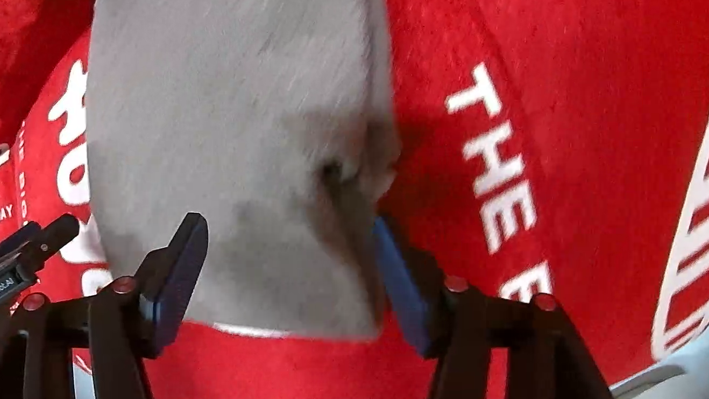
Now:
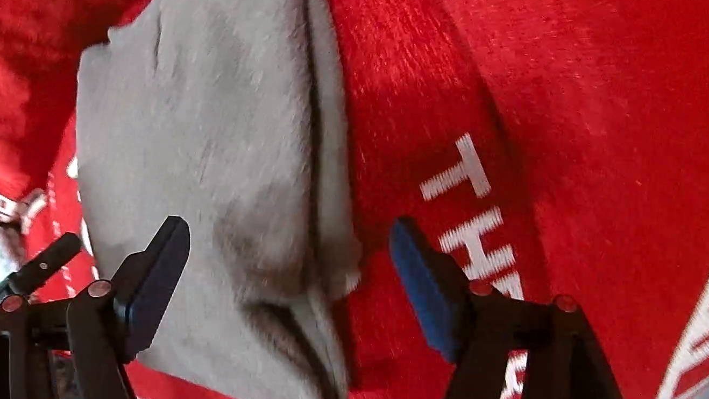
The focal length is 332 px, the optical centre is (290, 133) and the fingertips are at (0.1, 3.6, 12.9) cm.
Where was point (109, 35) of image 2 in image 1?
out of view
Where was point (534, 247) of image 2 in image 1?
[540, 160]
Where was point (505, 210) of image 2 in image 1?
[514, 127]
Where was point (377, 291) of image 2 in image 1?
[410, 194]
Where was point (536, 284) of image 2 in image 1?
[542, 193]
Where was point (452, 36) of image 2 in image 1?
out of view
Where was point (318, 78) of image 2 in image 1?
[372, 2]
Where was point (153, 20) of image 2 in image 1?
out of view
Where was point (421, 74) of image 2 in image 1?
[445, 17]
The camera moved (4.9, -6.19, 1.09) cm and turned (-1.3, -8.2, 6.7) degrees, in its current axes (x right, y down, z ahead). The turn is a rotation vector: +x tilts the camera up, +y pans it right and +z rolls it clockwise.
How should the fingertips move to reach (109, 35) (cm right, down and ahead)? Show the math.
In image 1: out of view, so can't triangulate
Depth ≈ 27.8 cm
Right of the camera ≈ -17.6 cm
Down from the camera ≈ -9.6 cm
From the fingertips = (right, down, depth) - fingertips = (-17.6, -9.6, 27.8) - (0.1, 3.6, 12.9) = (-17.7, -13.2, 14.9) cm
Is that point where the fingertips would close? no
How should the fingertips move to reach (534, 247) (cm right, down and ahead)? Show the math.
In image 1: (540, 160)
Lens distortion: too large to triangulate
Depth ≈ 12.3 cm
Right of the camera ≈ 12.1 cm
Down from the camera ≈ 5.6 cm
From the fingertips = (right, down, depth) - fingertips = (12.1, 5.6, 12.3) - (0.1, 3.6, 12.9) = (12.0, 2.0, -0.6) cm
Is that point where the fingertips would close? no
